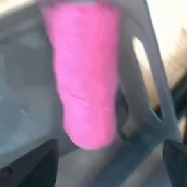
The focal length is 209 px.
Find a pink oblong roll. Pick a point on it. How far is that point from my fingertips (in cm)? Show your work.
Where the fingertips would meet: pixel (115, 148), depth ≈ 10.9 cm
Pink oblong roll: pixel (83, 75), depth ≈ 13.1 cm
Forward = object depth − fingertip depth = 13.1 − 10.9 = 2.2 cm
Right of the fingertips ≈ -1.8 cm
Down from the fingertips ≈ -4.2 cm
Total distance = √(forward² + right² + down²) = √(2.2² + (-1.8)² + (-4.2)²) = 5.1 cm
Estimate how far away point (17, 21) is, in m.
0.16
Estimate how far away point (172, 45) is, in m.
0.19
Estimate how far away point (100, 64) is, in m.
0.13
